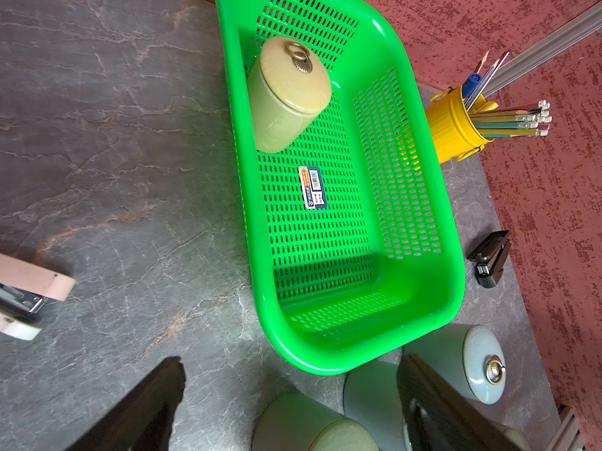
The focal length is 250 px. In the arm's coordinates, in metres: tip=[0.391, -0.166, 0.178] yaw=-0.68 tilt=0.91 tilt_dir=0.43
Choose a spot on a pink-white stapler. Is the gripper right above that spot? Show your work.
Pink-white stapler: pixel (11, 282)
Going straight down, the gripper lands at: (199, 334)
Error right in the image ~ -0.128 m
Error up in the image ~ 0.036 m
Image right, in the arm's axes = (cos(yaw), sin(yaw)) = (cos(-0.68), sin(-0.68)) = (0.778, -0.629)
Image up, in the arm's axes = (-sin(yaw), cos(yaw)) = (0.629, 0.778)
Move = error right * image right + error up * image up = -0.128 * (0.778, -0.629) + 0.036 * (0.629, 0.778) = (-0.077, 0.109) m
New position = tip + move = (0.391, -0.166) + (-0.077, 0.109) = (0.314, -0.057) m
Length of the move = sqrt((-0.077)**2 + 0.109**2) = 0.133 m
Lined up (within 0.02 m)? 0.133 >= 0.02, so no
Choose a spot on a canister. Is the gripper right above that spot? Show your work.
Canister: pixel (289, 83)
Going straight down, the gripper lands at: (199, 334)
Error right in the image ~ 0.038 m
Error up in the image ~ 0.203 m
Image right, in the arm's axes = (cos(yaw), sin(yaw)) = (cos(-0.68), sin(-0.68)) = (0.778, -0.629)
Image up, in the arm's axes = (-sin(yaw), cos(yaw)) = (0.629, 0.778)
Move = error right * image right + error up * image up = 0.038 * (0.778, -0.629) + 0.203 * (0.629, 0.778) = (0.157, 0.134) m
New position = tip + move = (0.391, -0.166) + (0.157, 0.134) = (0.548, -0.032) m
Length of the move = sqrt(0.157**2 + 0.134**2) = 0.206 m
Lined up (within 0.02 m)? 0.206 >= 0.02, so no
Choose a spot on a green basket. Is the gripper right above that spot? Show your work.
Green basket: pixel (357, 268)
Going straight down, the gripper lands at: (199, 334)
Error right in the image ~ 0.197 m
Error up in the image ~ 0.071 m
Image right, in the arm's axes = (cos(yaw), sin(yaw)) = (cos(-0.68), sin(-0.68)) = (0.778, -0.629)
Image up, in the arm's axes = (-sin(yaw), cos(yaw)) = (0.629, 0.778)
Move = error right * image right + error up * image up = 0.197 * (0.778, -0.629) + 0.071 * (0.629, 0.778) = (0.198, -0.069) m
New position = tip + move = (0.391, -0.166) + (0.198, -0.069) = (0.589, -0.235) m
Length of the move = sqrt(0.198**2 + (-0.069)**2) = 0.210 m
Lined up (within 0.02 m)? 0.210 >= 0.02, so no
